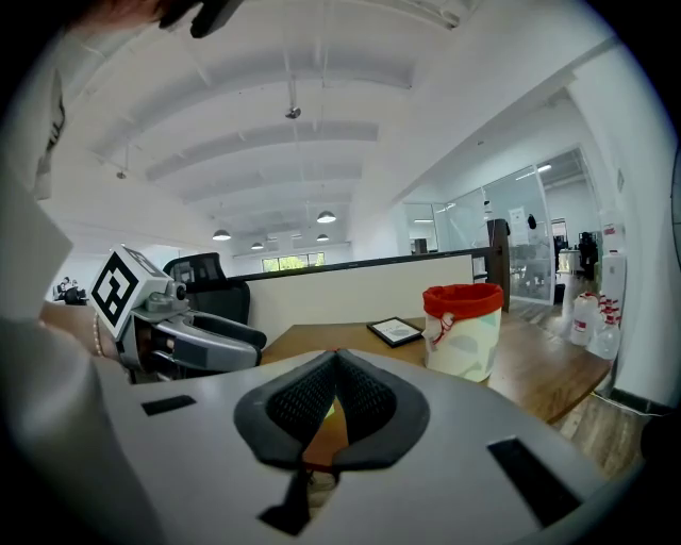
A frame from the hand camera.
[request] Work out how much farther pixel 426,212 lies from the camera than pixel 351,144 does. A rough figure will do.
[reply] Roughly 0.7 m
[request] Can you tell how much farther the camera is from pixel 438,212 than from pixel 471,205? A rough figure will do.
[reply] Roughly 0.8 m
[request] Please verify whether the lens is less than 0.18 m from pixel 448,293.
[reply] No
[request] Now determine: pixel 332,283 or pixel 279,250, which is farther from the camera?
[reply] Pixel 279,250
